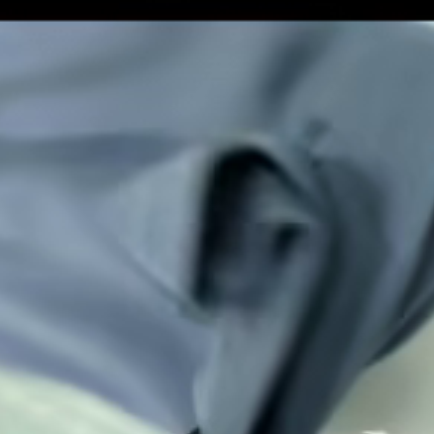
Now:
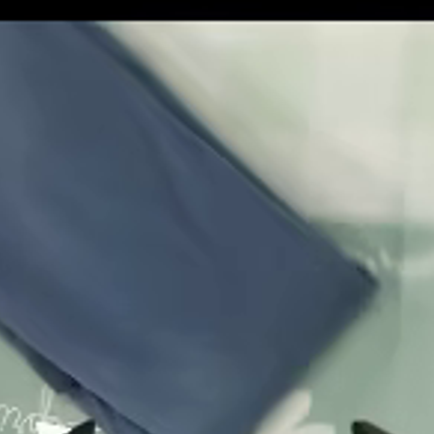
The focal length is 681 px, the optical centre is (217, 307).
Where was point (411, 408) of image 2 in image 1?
out of view
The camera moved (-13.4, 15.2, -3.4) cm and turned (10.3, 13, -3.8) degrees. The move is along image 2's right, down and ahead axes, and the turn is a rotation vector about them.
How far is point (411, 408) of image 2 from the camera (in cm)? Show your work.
In image 1: out of view, so can't triangulate
Depth by eye ≈ 30.8 cm
